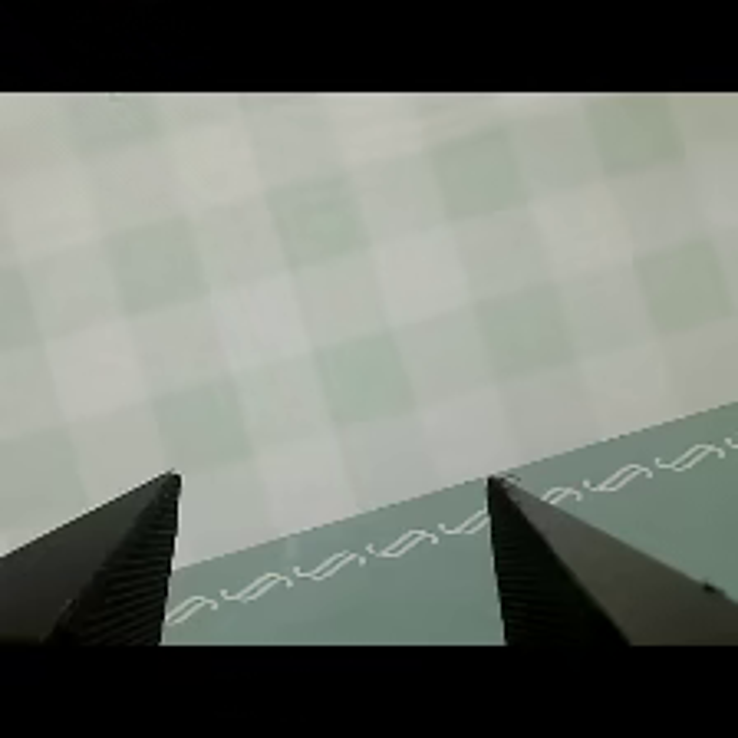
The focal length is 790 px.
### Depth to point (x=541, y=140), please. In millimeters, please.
365

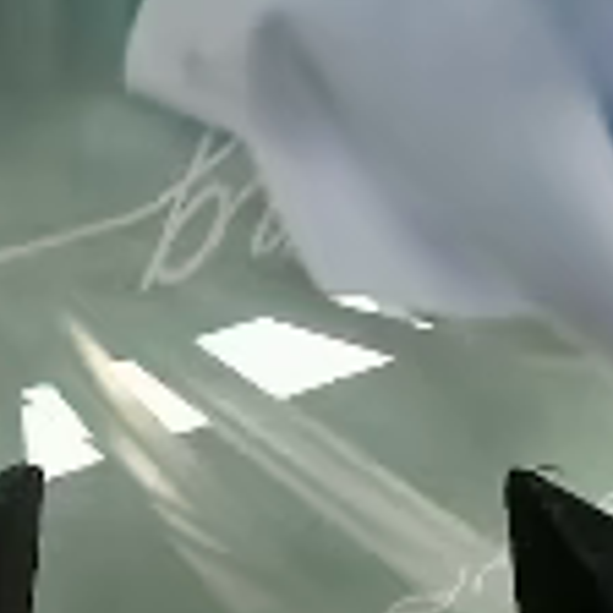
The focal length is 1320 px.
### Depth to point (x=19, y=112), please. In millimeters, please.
200

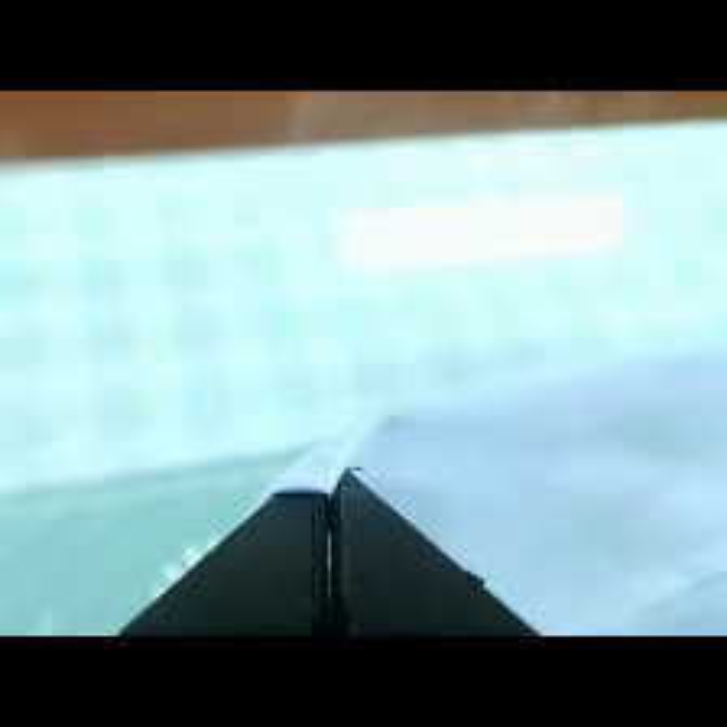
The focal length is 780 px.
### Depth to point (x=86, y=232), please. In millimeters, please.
753

